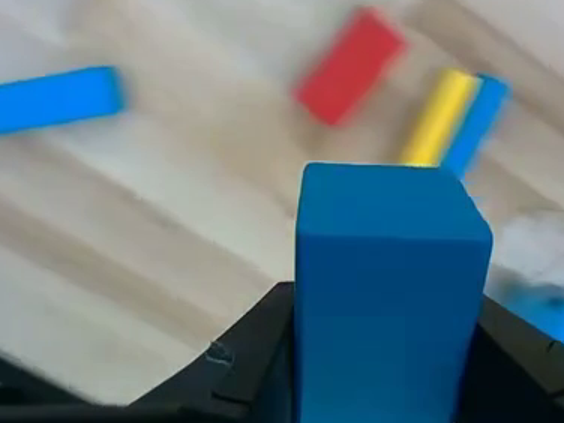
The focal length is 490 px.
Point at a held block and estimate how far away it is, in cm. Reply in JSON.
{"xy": [387, 330], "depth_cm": 8.0}
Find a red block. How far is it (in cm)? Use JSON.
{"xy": [351, 66], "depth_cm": 26.2}
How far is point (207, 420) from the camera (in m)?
0.043
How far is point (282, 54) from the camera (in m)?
0.267
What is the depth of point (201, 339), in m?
0.316
